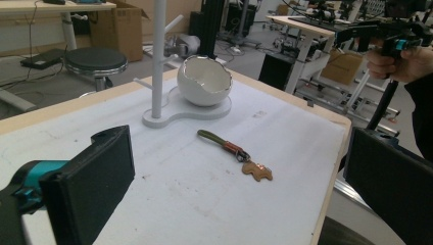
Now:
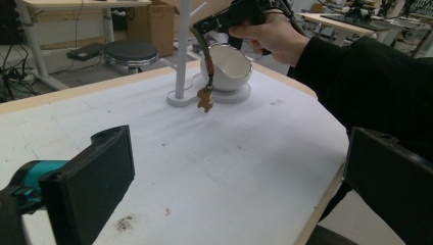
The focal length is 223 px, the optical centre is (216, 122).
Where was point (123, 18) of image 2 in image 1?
[85, 22]
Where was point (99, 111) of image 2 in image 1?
[64, 142]
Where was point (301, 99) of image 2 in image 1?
[282, 109]
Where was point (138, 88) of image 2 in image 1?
[108, 108]
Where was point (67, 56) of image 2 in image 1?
[22, 64]
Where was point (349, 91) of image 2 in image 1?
moved
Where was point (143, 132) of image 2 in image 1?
hidden
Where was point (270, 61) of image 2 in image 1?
[241, 63]
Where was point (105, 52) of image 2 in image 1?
[67, 62]
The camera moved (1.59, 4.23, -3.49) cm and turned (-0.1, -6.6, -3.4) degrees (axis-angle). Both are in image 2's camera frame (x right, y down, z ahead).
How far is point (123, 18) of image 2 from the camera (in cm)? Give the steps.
Match in image 1: (85, 22)
Lens distortion: small
With the camera's turn undone = (85, 22) rotated by (0.1, 6.6, 3.4) degrees = (123, 21)
Disparity in y = 21 - 18 = 3 px, too small to triangulate
Estimated depth: about 236.0 cm
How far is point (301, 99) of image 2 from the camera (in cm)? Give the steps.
Match in image 1: (282, 109)
Lens distortion: small
With the camera's turn undone = (282, 109) rotated by (0.1, 6.6, 3.4) degrees = (312, 113)
Disparity in y = 113 - 99 = 14 px
Pixels from centre = 113 - 122 = -9 px
Depth = (focal length * move down - pixels from centre * move ahead) / disparity = (223 * 4.23 - (-9) * (-3.49)) / 14 = (943.29 - 31.41) / 14 = 911.88 / 14 = 65.1 cm
